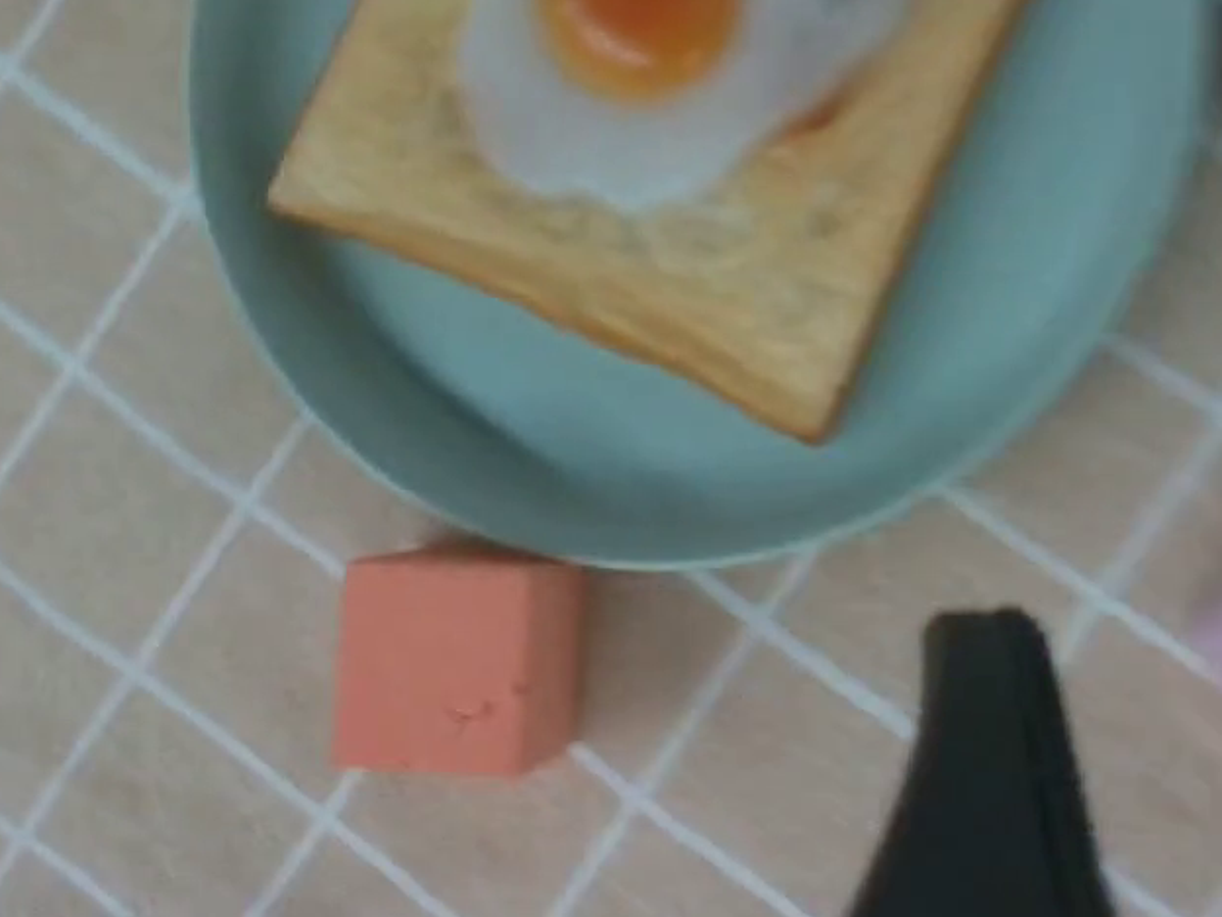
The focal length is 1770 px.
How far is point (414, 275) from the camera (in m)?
0.350
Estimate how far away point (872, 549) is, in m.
0.331
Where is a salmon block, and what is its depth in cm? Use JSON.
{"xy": [459, 665], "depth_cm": 30.8}
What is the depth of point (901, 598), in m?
0.330
